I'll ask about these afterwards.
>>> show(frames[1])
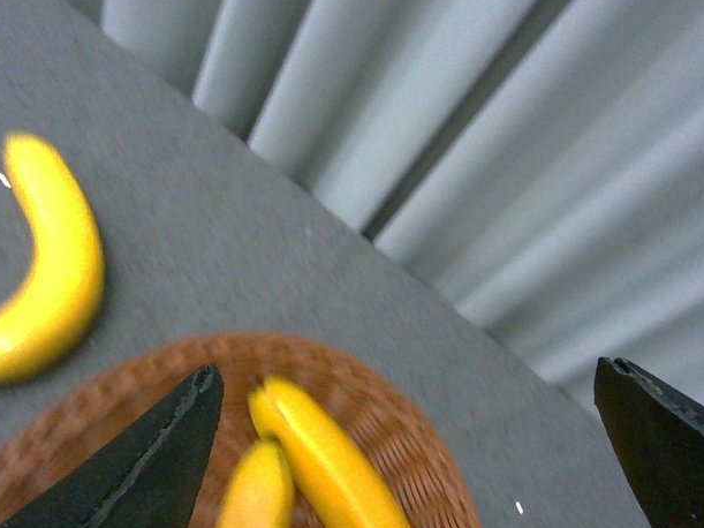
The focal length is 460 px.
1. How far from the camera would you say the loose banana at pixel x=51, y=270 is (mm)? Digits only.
266
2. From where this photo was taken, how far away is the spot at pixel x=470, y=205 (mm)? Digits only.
442
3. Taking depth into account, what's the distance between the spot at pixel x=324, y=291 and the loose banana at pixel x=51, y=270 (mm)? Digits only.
210
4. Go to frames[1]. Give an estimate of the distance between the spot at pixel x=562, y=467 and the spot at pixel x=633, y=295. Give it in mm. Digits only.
176
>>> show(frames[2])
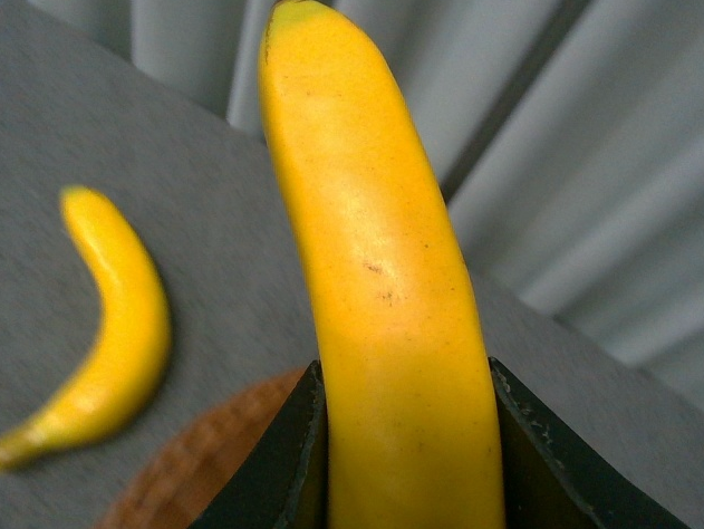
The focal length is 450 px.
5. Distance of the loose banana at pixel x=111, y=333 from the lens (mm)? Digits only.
257
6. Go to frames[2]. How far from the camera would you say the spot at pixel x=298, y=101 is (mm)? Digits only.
90
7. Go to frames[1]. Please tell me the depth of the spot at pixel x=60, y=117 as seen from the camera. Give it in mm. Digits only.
385
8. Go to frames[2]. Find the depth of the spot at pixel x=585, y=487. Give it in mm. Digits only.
64
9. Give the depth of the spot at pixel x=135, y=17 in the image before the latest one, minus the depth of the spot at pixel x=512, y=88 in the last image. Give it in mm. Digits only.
114
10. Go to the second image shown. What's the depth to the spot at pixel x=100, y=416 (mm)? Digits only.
236
